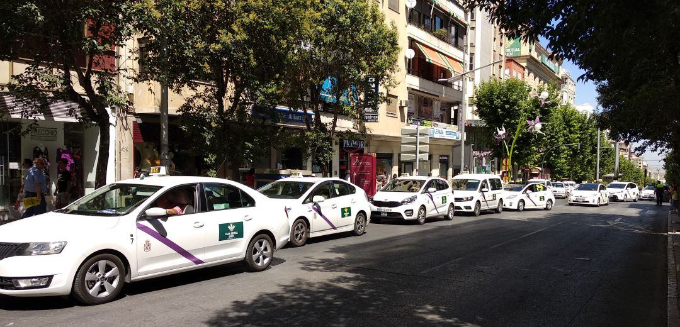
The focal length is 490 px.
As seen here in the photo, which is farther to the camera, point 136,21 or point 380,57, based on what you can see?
point 380,57

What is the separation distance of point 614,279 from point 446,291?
134 inches

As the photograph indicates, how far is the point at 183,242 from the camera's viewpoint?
6934 mm

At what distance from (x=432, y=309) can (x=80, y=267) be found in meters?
4.28

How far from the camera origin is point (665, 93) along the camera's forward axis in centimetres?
1197

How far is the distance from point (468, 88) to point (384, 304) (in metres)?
38.9

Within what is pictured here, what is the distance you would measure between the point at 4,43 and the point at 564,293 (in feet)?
35.1

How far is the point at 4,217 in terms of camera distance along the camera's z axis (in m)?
13.1

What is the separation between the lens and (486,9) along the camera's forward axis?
8.43 meters

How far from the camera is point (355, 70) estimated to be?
16750 millimetres

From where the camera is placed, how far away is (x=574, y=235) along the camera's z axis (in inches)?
567

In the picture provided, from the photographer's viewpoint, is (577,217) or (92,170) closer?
(92,170)

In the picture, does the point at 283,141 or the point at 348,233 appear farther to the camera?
the point at 283,141

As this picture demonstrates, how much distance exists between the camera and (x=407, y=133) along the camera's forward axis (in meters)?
21.8

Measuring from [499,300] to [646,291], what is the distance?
2.77 m

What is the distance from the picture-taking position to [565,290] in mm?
7438

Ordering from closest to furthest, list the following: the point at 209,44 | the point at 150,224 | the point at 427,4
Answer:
the point at 150,224 → the point at 209,44 → the point at 427,4

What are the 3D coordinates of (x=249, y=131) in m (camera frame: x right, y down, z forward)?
(-2.58, -0.91, 13.99)

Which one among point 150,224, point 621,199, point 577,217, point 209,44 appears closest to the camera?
point 150,224

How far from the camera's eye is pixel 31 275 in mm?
5508

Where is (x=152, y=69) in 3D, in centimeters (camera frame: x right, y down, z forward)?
(-490, -246, 1283)

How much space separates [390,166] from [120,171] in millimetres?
18303

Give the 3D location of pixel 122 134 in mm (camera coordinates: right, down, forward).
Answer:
(-6867, -924, 15469)
